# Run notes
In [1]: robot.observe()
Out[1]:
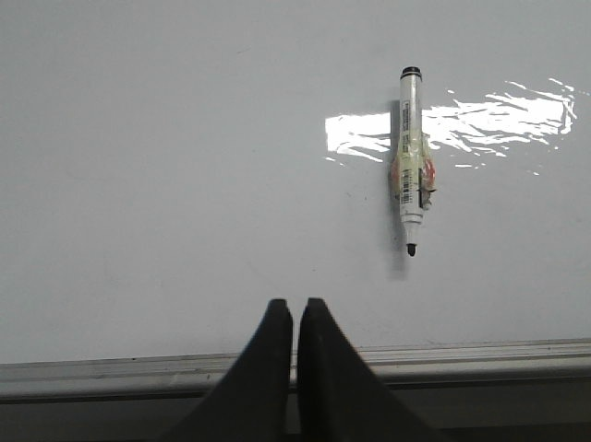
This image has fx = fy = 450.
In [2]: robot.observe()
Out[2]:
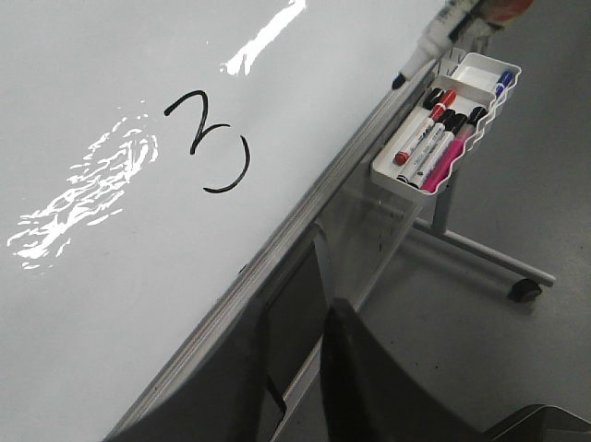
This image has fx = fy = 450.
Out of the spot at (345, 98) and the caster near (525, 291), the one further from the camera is the caster near (525, 291).
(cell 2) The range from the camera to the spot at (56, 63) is 265 millimeters.
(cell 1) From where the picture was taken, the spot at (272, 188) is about 325 millimeters away.
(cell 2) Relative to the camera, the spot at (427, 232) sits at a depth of 1250 millimeters.
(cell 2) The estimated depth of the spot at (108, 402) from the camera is 274 millimeters.
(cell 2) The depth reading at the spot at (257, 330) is 92 millimeters.
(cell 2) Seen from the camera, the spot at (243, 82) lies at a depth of 334 millimeters.
